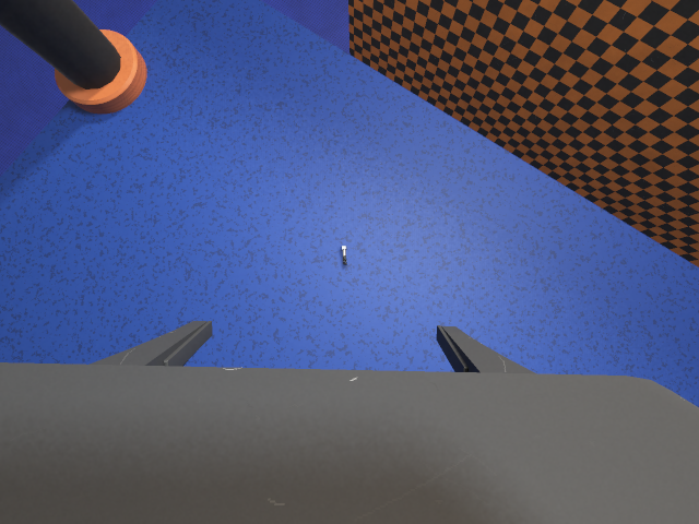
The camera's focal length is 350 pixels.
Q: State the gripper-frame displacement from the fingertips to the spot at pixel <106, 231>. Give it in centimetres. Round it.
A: Left: 24cm, then up: 2cm, then forward: 23cm
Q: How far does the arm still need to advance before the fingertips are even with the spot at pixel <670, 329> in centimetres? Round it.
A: 19cm
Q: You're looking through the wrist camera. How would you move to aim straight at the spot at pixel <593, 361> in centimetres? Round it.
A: Right: 24cm, then down: 10cm
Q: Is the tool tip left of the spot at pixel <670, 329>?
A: Yes
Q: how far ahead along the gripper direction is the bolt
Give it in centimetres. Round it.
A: 21cm
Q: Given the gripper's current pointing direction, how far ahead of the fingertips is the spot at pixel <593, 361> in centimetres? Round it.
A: 18cm
